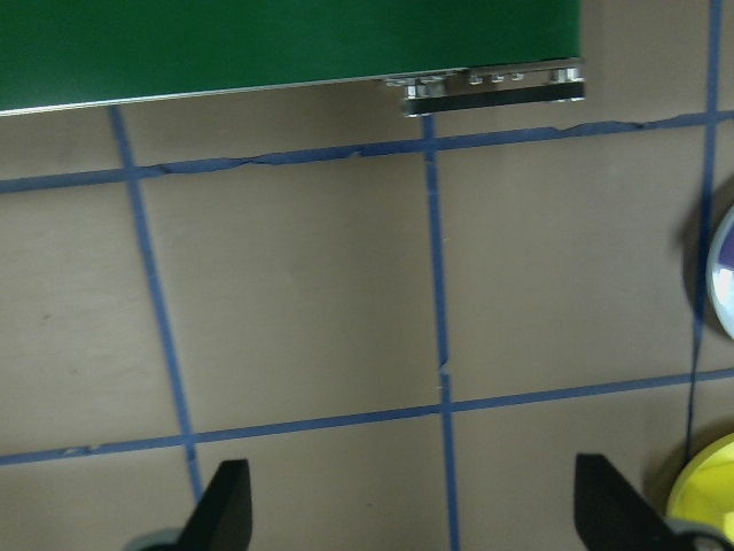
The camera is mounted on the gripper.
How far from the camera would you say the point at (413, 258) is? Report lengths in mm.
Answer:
Approximately 454 mm
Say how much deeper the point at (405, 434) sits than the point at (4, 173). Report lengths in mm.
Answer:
Approximately 90 mm
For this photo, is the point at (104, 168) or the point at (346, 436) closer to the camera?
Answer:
The point at (104, 168)
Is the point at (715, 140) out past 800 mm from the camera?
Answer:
No
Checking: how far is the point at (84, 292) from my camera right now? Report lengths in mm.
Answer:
Approximately 439 mm
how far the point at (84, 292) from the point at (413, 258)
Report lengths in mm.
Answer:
Approximately 276 mm
